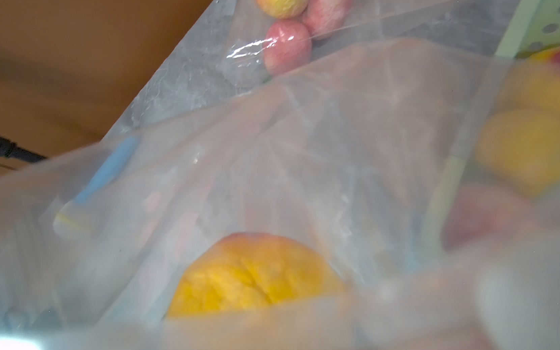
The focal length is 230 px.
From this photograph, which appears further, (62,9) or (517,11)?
(62,9)

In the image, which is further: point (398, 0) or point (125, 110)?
point (125, 110)

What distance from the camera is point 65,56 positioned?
0.34 m

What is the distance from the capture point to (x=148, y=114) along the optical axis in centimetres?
39.0

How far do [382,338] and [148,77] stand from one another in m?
0.55

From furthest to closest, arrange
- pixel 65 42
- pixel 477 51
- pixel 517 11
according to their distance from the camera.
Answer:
pixel 65 42 → pixel 477 51 → pixel 517 11

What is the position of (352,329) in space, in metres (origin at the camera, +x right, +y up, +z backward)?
(0.028, -0.056, -0.090)

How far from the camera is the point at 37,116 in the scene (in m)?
0.35

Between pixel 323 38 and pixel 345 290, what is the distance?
0.984ft

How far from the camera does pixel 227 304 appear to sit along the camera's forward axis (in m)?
0.10

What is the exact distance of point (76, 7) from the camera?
1.071ft

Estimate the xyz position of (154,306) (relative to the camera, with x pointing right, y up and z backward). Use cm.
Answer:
(-16.1, -15.6, -27.2)

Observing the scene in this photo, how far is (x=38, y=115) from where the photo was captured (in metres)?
0.35

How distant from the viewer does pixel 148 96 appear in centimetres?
40.5

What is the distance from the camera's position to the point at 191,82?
1.255 feet

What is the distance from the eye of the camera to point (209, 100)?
359mm

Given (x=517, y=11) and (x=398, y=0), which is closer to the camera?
(x=517, y=11)

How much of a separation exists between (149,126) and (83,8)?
19.2 cm

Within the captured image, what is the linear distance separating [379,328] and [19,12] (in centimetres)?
56.3

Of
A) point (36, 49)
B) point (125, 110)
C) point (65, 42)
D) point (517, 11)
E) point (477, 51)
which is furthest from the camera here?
point (125, 110)

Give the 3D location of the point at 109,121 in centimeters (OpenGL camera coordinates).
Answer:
(-35.5, 10.3, -44.1)

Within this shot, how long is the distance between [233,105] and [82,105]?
12.05 inches

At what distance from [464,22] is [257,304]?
355 mm
